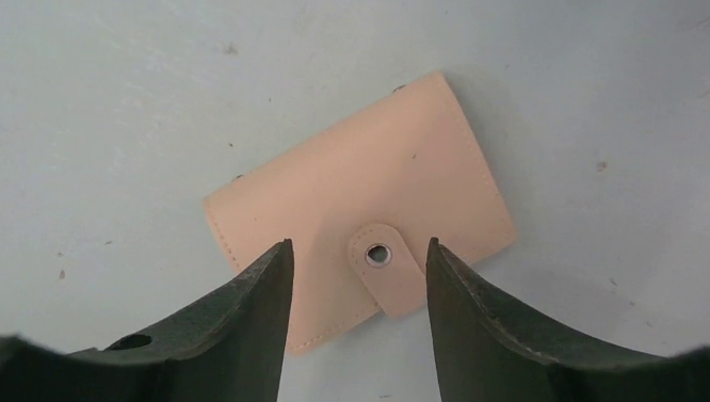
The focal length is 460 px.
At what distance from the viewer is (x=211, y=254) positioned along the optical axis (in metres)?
0.20

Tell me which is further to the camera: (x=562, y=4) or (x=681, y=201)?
(x=681, y=201)

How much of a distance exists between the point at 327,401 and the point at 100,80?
0.17 meters

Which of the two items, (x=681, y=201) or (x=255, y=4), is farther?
(x=681, y=201)

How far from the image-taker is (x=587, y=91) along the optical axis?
0.19 m

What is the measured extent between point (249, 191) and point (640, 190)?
0.17m

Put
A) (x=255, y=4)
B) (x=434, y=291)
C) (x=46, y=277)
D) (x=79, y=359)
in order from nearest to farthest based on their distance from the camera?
(x=79, y=359) → (x=434, y=291) → (x=255, y=4) → (x=46, y=277)

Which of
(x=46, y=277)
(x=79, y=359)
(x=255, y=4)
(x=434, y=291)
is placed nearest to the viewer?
(x=79, y=359)

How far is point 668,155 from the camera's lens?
198 mm

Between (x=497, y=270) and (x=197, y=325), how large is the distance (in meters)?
0.15

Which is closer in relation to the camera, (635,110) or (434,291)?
(434,291)

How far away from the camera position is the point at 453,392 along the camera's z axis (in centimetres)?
10.4

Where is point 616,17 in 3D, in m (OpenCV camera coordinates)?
(0.106, -0.074, 0.182)

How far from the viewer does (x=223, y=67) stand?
0.18 meters

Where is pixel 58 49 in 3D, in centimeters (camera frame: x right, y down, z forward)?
(-11.1, -5.7, 17.2)

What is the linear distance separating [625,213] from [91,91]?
0.752 ft

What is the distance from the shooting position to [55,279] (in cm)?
19.5

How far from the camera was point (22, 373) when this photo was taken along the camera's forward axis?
3.5 centimetres

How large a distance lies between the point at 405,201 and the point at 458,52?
6.4cm

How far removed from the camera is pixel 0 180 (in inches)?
7.20

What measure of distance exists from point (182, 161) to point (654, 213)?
20.7 centimetres

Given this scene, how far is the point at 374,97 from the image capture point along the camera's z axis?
184 millimetres

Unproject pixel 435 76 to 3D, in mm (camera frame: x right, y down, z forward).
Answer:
(30, -46, 170)
